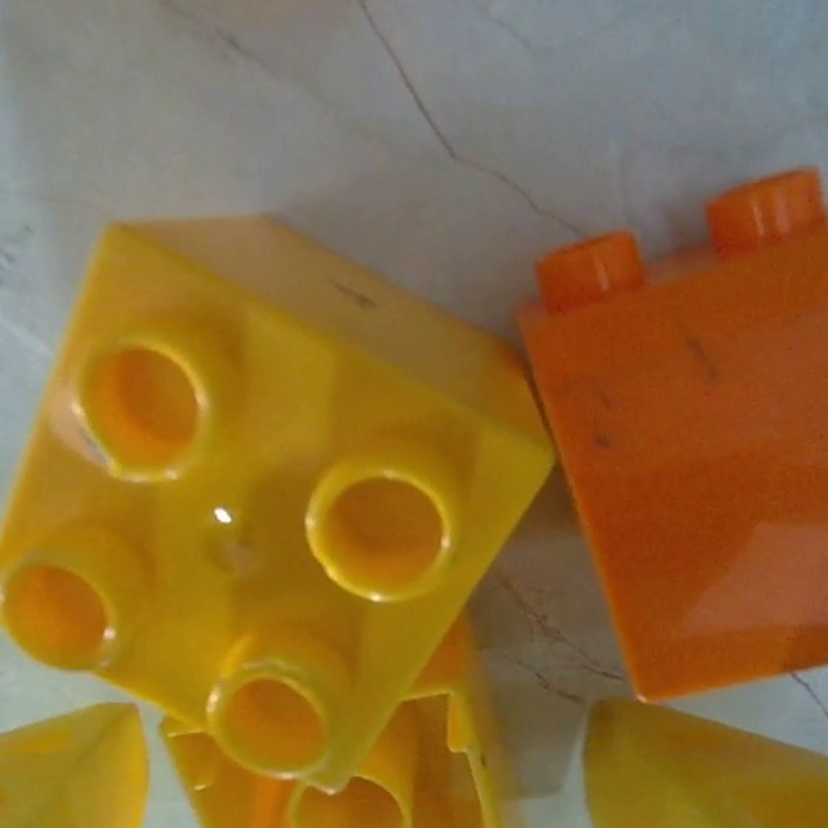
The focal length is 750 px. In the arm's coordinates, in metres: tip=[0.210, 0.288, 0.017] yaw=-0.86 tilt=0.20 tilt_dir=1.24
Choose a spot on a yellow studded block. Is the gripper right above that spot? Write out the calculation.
Yellow studded block: pixel (257, 486)
Spot straight below the gripper: (362, 741)
Error right in the image ≈ -0.003 m
Error up in the image ≈ 0.045 m
Image right, in the arm's axes = (cos(yaw), sin(yaw)) = (cos(-0.86), sin(-0.86)) = (0.652, -0.758)
Image up, in the arm's axes = (-sin(yaw), cos(yaw)) = (0.758, 0.652)
Move = error right × image right + error up × image up = -0.003 × (0.652, -0.758) + 0.045 × (0.758, 0.652) = (0.032, 0.032) m
Target = tip + move = (0.210, 0.288) + (0.032, 0.032) = (0.242, 0.320) m
Length of the move = √(0.032² + 0.032²) = 0.045 m
Lined up (within 0.02 m)? 0.045 ≥ 0.02, so no
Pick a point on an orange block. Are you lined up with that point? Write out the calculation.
Orange block: pixel (760, 457)
Spot straight below the gripper: (362, 741)
Error right in the image ≈ 0.031 m
Error up in the image ≈ 0.044 m
Image right, in the arm's axes = (cos(yaw), sin(yaw)) = (cos(-0.86), sin(-0.86)) = (0.652, -0.758)
Image up, in the arm's axes = (-sin(yaw), cos(yaw)) = (0.758, 0.652)
Move = error right × image right + error up × image up = 0.031 × (0.652, -0.758) + 0.044 × (0.758, 0.652) = (0.054, 0.005) m
Target = tip + move = (0.210, 0.288) + (0.054, 0.005) = (0.264, 0.293) m
Length of the move = √(0.054² + 0.005²) = 0.054 m
Lined up (within 0.02 m)? 0.054 ≥ 0.02, so no
